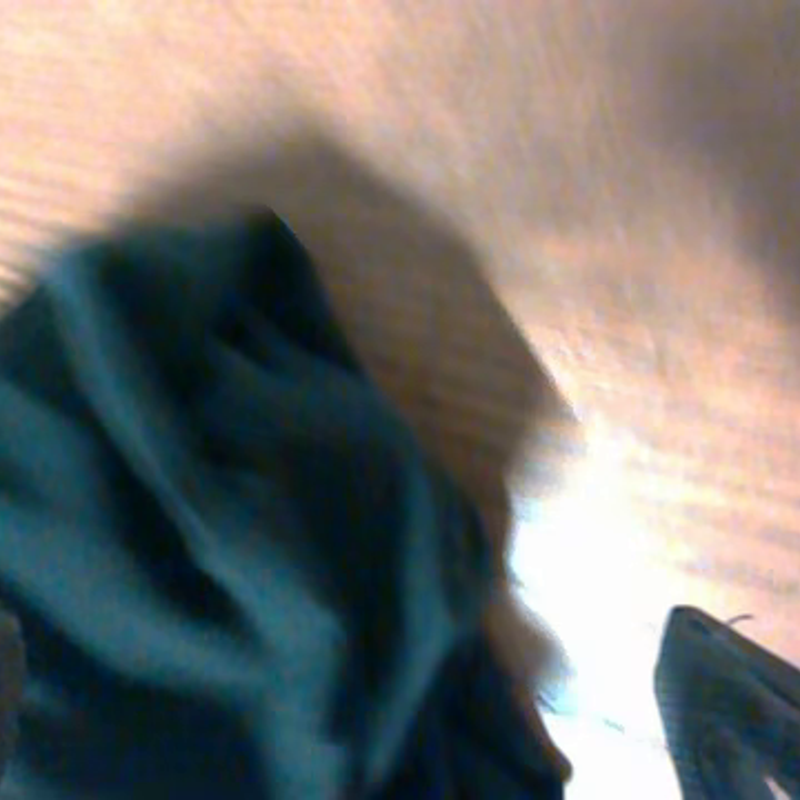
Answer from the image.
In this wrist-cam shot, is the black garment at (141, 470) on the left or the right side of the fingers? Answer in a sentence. In this image, the black garment at (141, 470) sits on the gripper's left.
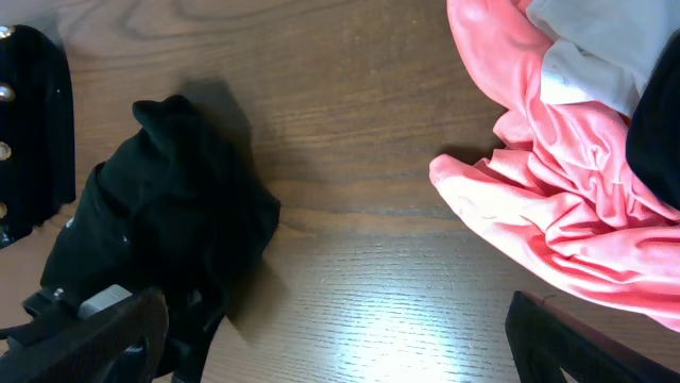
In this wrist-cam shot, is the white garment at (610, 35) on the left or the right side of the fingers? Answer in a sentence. In this image, the white garment at (610, 35) sits on the gripper's right.
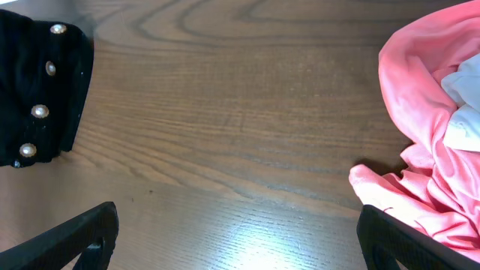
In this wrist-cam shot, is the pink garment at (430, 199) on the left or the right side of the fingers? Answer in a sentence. In this image, the pink garment at (430, 199) sits on the gripper's right.
